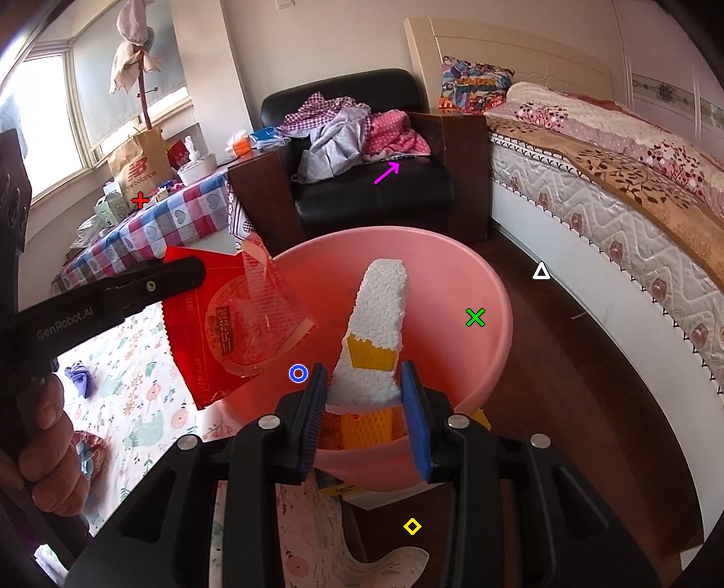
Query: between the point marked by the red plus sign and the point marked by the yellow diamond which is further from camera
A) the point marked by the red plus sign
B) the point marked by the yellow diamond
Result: A) the point marked by the red plus sign
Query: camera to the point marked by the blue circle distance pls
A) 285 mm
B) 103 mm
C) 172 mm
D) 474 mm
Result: A) 285 mm
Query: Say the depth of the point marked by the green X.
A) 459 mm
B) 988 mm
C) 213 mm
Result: C) 213 mm
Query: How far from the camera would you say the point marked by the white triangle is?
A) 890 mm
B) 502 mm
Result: A) 890 mm
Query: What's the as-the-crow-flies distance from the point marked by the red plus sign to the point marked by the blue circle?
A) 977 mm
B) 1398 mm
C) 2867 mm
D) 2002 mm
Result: B) 1398 mm
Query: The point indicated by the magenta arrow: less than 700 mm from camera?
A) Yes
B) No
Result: B) No
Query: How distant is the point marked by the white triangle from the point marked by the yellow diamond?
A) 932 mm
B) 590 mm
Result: A) 932 mm
